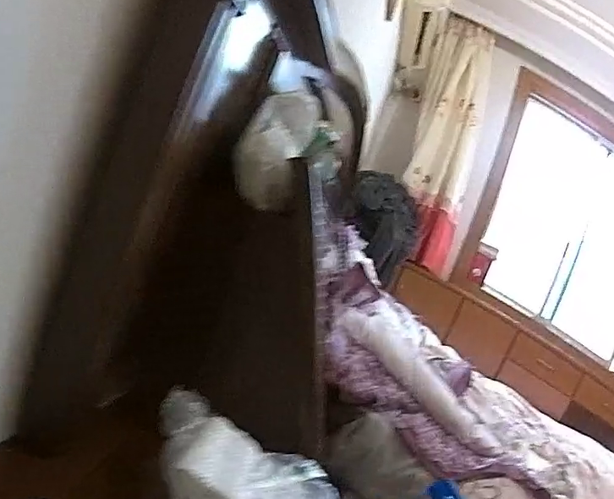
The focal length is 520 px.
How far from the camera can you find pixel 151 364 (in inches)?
18.80

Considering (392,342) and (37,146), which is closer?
(37,146)

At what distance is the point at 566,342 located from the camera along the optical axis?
122.30 inches

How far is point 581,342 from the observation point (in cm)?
328.0

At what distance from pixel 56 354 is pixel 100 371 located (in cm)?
4.4

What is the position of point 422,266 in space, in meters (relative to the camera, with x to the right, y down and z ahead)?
(0.671, 0.072, 2.967)

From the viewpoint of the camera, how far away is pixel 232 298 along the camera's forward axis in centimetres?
48.0

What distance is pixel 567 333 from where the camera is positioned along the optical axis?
3.297m

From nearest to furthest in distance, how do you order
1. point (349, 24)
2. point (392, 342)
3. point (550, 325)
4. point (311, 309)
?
1. point (311, 309)
2. point (392, 342)
3. point (349, 24)
4. point (550, 325)

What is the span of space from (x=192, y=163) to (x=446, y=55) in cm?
316.1

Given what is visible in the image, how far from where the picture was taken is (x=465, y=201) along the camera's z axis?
327.1cm

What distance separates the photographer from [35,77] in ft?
0.763

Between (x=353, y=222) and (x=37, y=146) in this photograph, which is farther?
(x=353, y=222)

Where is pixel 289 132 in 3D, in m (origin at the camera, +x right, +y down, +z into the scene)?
(-0.013, -0.127, 0.557)

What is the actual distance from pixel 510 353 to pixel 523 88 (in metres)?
1.735

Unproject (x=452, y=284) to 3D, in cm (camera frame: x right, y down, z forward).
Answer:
(85.7, 16.1, 295.7)

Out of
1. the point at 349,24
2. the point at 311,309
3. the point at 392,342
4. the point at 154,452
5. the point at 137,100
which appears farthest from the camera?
the point at 349,24

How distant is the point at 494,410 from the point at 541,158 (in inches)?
107.79

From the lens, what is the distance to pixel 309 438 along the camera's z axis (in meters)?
0.475

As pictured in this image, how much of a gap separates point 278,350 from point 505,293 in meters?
3.172

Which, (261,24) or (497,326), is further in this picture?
(497,326)

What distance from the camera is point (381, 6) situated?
4.931 feet

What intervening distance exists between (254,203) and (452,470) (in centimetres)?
41.0
